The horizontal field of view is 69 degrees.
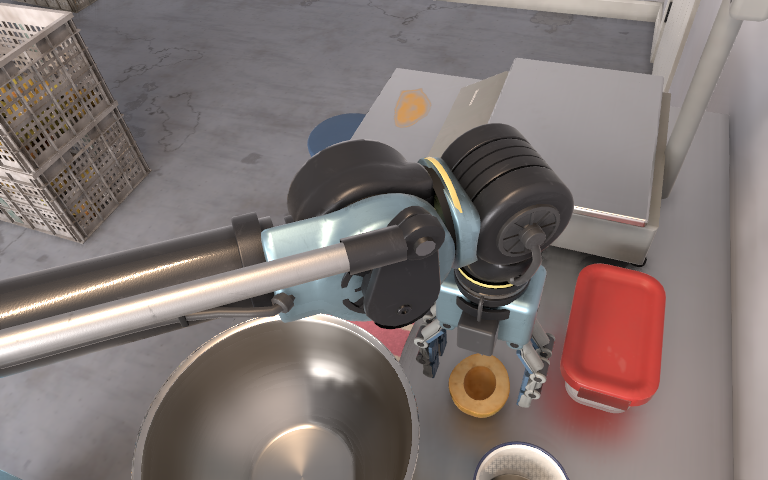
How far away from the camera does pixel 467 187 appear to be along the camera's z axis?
0.376 metres

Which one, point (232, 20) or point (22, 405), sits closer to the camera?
point (22, 405)

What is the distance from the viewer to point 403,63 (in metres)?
2.779

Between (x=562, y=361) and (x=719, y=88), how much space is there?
30.79 inches

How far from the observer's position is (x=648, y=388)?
1.854 feet

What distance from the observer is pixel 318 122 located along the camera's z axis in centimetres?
251.4

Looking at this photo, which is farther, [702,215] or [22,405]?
[22,405]

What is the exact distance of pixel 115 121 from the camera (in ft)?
7.017

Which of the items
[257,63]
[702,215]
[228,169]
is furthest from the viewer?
[257,63]

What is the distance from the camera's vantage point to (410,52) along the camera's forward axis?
284.2cm

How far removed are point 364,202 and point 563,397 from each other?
0.422 metres

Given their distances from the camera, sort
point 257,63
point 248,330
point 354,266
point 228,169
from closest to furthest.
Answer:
point 354,266
point 248,330
point 228,169
point 257,63

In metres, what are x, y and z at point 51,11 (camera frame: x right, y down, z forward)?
(-1.119, -0.769, 1.877)

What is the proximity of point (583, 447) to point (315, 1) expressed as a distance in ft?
10.554

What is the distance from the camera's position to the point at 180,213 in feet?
7.198

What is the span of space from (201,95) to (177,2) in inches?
43.29

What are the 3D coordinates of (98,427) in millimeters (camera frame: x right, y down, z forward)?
(-833, 547, 1626)

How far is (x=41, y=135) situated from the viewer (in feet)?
6.224

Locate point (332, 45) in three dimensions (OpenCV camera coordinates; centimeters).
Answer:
(-27.2, -102.9, 294.9)

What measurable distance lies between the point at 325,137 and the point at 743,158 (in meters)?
1.295

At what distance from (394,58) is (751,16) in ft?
7.915

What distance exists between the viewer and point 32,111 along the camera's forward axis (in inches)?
71.33

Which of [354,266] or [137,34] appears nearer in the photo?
[354,266]
